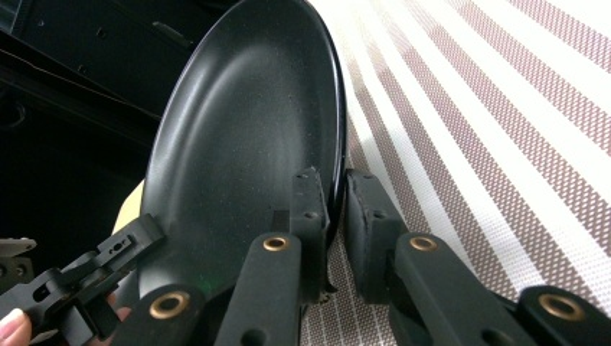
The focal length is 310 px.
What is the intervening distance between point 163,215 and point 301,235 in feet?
0.655

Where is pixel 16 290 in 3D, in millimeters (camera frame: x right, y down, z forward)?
(-171, 70, 185)

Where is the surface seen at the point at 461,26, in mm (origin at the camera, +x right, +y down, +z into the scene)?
(107, -100, 213)

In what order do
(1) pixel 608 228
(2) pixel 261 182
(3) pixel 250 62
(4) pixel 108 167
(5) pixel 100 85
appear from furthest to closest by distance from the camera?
(4) pixel 108 167, (5) pixel 100 85, (3) pixel 250 62, (2) pixel 261 182, (1) pixel 608 228

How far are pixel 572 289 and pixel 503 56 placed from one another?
0.129m

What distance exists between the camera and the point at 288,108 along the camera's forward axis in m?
0.181

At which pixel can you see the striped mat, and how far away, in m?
(467, 108), 0.184 m

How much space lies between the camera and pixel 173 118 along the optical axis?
262 mm

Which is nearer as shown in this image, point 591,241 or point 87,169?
point 591,241

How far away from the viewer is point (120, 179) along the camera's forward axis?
1.619 meters

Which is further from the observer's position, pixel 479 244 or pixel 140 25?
pixel 140 25

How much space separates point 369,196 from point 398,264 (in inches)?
0.82

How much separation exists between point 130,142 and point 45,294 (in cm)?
159.8

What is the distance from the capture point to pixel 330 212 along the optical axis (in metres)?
0.096

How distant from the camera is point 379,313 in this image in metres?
0.171

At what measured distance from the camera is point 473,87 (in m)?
0.187

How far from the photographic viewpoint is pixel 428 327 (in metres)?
0.054

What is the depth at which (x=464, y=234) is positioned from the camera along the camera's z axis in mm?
156
